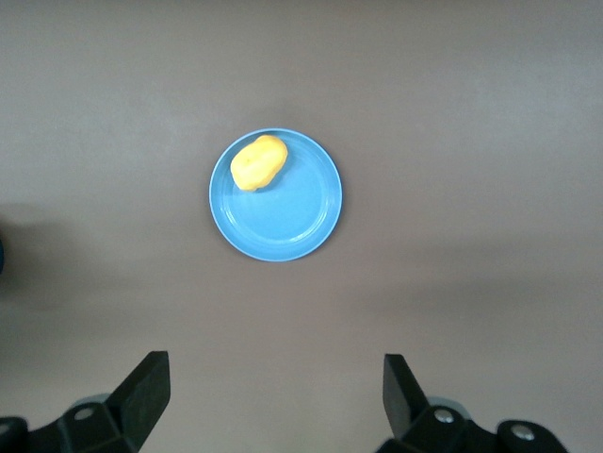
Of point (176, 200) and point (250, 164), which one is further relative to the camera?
point (176, 200)

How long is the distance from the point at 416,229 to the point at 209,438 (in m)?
0.500

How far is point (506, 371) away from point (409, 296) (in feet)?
0.685

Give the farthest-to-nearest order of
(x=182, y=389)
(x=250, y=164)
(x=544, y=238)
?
(x=182, y=389) → (x=544, y=238) → (x=250, y=164)

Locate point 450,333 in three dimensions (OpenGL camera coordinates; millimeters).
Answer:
(239, -172, -591)

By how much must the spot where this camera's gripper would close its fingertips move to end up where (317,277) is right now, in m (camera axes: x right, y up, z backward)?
(0.032, -0.020, -0.421)

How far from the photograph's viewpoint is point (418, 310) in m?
0.588

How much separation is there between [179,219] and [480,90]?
1.645 ft

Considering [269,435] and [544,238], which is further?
[269,435]

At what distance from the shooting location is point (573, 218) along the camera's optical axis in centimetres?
56.2

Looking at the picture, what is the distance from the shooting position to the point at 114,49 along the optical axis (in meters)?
0.544

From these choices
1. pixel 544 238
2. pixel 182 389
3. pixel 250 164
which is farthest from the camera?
pixel 182 389

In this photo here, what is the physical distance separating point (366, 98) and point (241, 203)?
0.246 metres

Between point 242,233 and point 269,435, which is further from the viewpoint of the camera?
point 269,435

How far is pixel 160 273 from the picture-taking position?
59.0 cm

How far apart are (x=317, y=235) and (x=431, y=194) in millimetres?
188

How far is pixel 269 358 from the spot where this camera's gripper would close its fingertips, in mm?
471

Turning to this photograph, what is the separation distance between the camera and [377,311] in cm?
59.0

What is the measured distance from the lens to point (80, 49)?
0.546 metres

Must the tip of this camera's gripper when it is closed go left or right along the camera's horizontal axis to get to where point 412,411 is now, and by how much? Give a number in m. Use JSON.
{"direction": "right", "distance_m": 0.044}

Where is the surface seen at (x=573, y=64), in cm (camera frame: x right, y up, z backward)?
(39.7, 24.0, -53.2)

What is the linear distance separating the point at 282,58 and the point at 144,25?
211 millimetres

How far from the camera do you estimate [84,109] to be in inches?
21.95

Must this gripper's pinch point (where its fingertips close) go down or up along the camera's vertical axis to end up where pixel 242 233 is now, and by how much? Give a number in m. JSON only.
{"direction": "up", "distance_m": 0.051}

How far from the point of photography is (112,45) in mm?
544

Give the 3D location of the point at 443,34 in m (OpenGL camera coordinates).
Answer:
(0.205, 0.284, -0.531)

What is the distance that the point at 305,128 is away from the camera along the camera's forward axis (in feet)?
1.818
